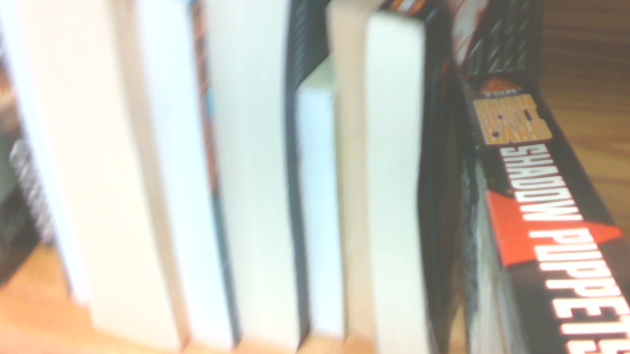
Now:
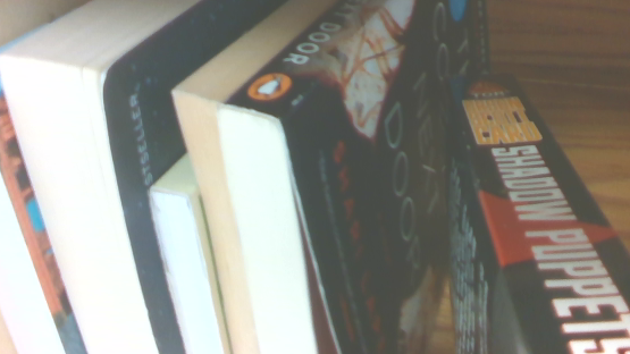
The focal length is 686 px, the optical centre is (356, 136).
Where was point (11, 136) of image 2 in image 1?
[202, 34]
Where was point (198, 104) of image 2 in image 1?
[351, 13]
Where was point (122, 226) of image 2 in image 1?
[278, 115]
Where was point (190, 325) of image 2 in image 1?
[314, 207]
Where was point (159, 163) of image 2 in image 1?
[307, 68]
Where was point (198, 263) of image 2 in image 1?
[331, 152]
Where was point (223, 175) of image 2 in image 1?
[364, 76]
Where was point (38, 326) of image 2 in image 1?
[191, 202]
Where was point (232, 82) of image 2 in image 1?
out of view
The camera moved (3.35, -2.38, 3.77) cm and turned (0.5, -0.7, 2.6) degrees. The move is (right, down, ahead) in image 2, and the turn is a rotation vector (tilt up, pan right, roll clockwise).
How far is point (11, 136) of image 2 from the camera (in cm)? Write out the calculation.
In image 1: (202, 34)
Lens distortion: small
With the camera's turn undone = (202, 34) rotated by (-0.5, 0.7, -2.6) degrees = (207, 47)
Parallax in x = 207 - 11 = 196 px
Pixels from centre = 207 - 356 = -149 px
Depth = (focal length * move right - pixels from centre * move ahead) / parallax = (686 * 3.35 - (-149) * 3.77) / 196 = (2298.1 - (-561.73)) / 196 = 2859.83 / 196 = 14.6 cm
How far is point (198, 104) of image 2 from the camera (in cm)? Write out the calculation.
In image 1: (351, 13)
Lens distortion: small
With the camera's turn undone = (351, 13) rotated by (-0.5, 0.7, -2.6) degrees = (354, 19)
Parallax in x = 354 - 198 = 156 px
Pixels from centre = 354 - 356 = -2 px
Depth = (focal length * move right - pixels from centre * move ahead) / parallax = (686 * 3.35 - (-2) * 3.77) / 156 = (2298.1 - (-7.54)) / 156 = 2305.64 / 156 = 14.8 cm
